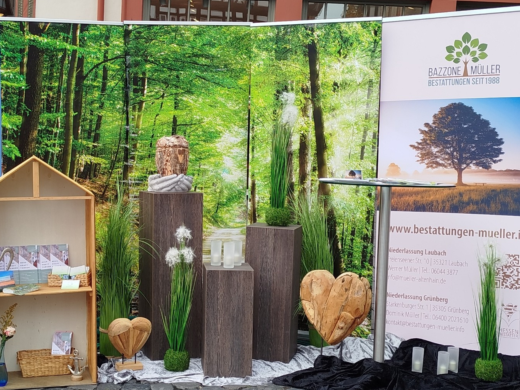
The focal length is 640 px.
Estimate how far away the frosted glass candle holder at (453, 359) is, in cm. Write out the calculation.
Opposite edges: (453, 346), (453, 372)
Physical span ≈ 16.2 cm
Apparent span = 372 − 346 = 26 px
Distance = focal length × physical span / apparent span = 640 × 16.2 / 26 = 398.8 cm
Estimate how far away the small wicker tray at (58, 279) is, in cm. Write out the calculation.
Opposite edges: (47, 281), (91, 278)
Physical span ≈ 25.7 cm
Apparent span = √((91 − 47)² + (281 − 278)²) = 44 px
Distance = focal length × physical span / apparent span = 640 × 25.7 / 44 = 373.8 cm
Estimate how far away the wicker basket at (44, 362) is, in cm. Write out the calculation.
Opposite edges: (17, 363), (72, 360)
Physical span ≈ 32.4 cm
Apparent span = √((72 − 17)² + (363 − 360)²) = 55 px
Distance = focal length × physical span / apparent span = 640 × 32.4 / 55 = 377.0 cm
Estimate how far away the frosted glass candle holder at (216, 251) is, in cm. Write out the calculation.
Opposite edges: (216, 239), (215, 266)
Physical span ≈ 16.2 cm
Apparent span = √((216 − 215)² + (266 − 239)²) = 27 px
Distance = focal length × physical span / apparent span = 640 × 16.2 / 27 = 384.0 cm
